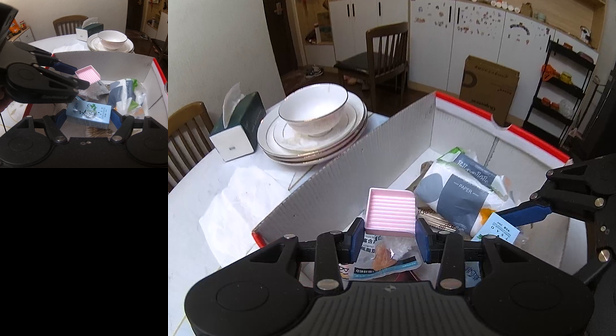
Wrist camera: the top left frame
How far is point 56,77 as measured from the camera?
115 millimetres

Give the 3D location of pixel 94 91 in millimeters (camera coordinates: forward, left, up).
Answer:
(234, -24, -18)

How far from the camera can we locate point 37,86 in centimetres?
7.7

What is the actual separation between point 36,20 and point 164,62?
7.430ft

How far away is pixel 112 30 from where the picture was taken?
1.172ft

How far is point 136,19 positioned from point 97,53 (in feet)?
9.783

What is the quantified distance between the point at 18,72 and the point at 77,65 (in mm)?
204

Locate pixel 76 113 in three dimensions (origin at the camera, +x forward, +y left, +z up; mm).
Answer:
(129, 11, -41)

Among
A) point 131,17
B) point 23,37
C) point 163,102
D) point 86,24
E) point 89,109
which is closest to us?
point 89,109

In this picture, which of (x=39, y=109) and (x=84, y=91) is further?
(x=84, y=91)

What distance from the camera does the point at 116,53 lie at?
0.220 m

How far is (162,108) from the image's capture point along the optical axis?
153 mm

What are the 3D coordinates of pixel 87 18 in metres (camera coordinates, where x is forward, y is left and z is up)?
(0.883, -0.027, 0.721)

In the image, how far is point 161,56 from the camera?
965 millimetres

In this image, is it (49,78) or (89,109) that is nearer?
(49,78)

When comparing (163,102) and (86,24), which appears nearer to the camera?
(163,102)

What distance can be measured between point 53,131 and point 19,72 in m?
0.060

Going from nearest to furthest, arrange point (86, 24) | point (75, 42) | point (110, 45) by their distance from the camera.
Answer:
1. point (110, 45)
2. point (86, 24)
3. point (75, 42)

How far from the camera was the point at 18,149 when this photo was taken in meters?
0.036

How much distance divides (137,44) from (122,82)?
7.168 feet

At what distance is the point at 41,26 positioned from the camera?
3.390 feet

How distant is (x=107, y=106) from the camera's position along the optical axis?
0.426ft

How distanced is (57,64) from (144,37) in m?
2.744
